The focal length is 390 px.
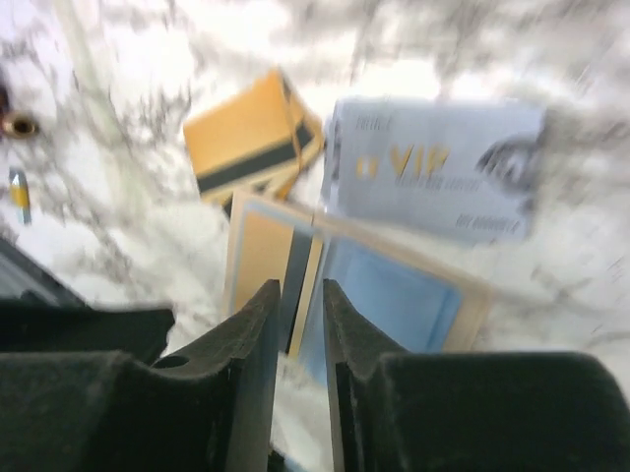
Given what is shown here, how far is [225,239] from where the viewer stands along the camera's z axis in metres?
0.267

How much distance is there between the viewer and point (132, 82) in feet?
0.941

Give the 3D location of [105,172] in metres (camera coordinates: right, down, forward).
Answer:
(-0.183, -0.056, 0.331)

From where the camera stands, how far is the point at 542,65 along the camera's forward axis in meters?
0.151

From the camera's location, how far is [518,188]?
0.159 meters

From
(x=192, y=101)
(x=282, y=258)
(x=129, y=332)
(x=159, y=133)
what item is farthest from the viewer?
(x=159, y=133)

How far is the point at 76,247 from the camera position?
1.269 ft

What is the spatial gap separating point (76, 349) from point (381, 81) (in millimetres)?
186

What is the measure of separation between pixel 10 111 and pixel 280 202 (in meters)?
0.366

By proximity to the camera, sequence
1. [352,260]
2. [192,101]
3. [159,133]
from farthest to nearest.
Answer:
1. [159,133]
2. [192,101]
3. [352,260]

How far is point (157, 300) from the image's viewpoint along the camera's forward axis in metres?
0.328

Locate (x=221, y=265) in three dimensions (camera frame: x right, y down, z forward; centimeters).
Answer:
(-6.8, 1.9, 27.5)

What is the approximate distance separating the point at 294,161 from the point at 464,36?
10.2 cm

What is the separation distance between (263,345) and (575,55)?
155mm

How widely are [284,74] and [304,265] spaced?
0.356ft

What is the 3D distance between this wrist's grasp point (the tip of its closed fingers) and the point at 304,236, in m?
0.074

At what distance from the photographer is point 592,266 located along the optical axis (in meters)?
0.156

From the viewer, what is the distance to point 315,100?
0.208 m

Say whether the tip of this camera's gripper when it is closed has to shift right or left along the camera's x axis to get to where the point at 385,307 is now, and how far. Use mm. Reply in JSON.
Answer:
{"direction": "right", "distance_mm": 41}

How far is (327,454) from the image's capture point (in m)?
0.258

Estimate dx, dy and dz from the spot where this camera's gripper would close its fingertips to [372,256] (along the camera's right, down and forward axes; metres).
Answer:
(0.035, -0.010, 0.053)

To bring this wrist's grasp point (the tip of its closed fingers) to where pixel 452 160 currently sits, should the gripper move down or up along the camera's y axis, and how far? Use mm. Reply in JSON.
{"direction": "up", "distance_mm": 54}

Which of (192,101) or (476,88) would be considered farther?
(192,101)

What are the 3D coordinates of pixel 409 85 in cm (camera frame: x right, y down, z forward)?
(4.3, -7.2, 18.0)

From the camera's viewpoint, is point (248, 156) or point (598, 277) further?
point (248, 156)

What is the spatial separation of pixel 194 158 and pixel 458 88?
17.0 centimetres

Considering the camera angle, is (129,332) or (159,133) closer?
(129,332)
